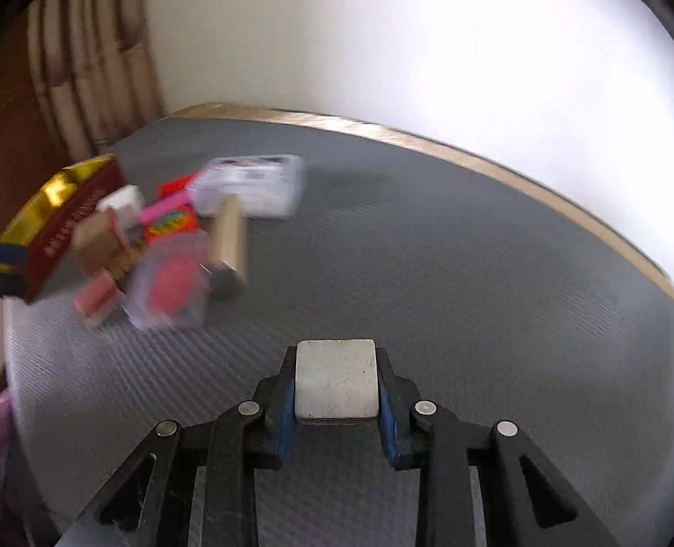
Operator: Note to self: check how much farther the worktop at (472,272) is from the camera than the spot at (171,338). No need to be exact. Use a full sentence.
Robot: The offset in depth of the worktop at (472,272) relative to the spot at (171,338) is 3 centimetres.
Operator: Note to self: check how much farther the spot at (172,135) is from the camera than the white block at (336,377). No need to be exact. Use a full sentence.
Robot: The offset in depth of the spot at (172,135) relative to the white block at (336,377) is 35 centimetres.
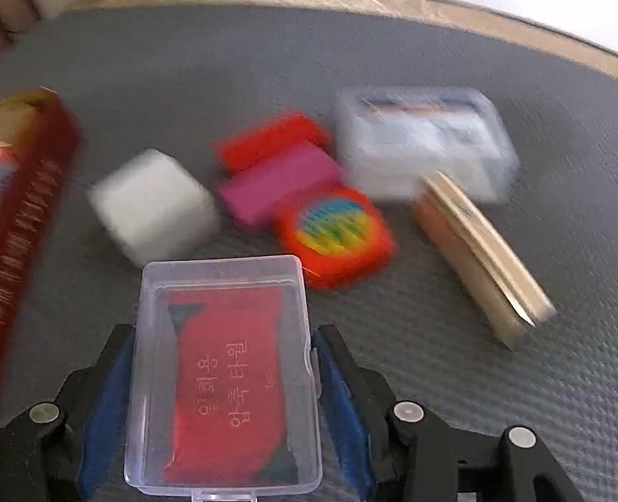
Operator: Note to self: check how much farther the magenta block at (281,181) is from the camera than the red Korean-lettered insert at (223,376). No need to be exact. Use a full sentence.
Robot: The offset in depth of the magenta block at (281,181) relative to the red Korean-lettered insert at (223,376) is 10 centimetres.
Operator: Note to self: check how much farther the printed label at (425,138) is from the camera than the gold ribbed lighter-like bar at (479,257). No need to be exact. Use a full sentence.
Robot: The offset in depth of the printed label at (425,138) relative to the gold ribbed lighter-like bar at (479,257) is 3 centimetres.
